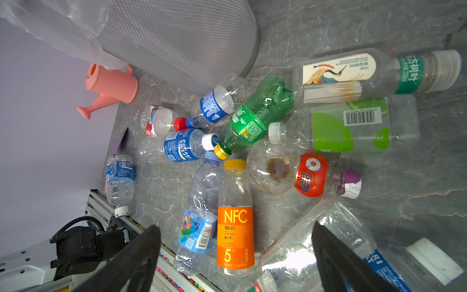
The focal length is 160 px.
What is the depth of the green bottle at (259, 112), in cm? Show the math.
Physical span ~ 15.4 cm
Edges: (218, 156), (284, 86)
Span in pixels = sqrt((284 - 218)**2 + (156 - 86)**2) = 96 px
Depth = focal length * physical span / span in pixels = 160 * 15.4 / 96 = 25.7 cm
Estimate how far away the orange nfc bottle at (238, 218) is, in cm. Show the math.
Physical span ~ 5.4 cm
Edges: (218, 218), (252, 218)
Span in pixels = 252 - 218 = 34 px
Depth = focal length * physical span / span in pixels = 160 * 5.4 / 34 = 25.4 cm
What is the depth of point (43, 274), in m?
0.316
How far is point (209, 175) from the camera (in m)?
0.306
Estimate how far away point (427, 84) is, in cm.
18.0
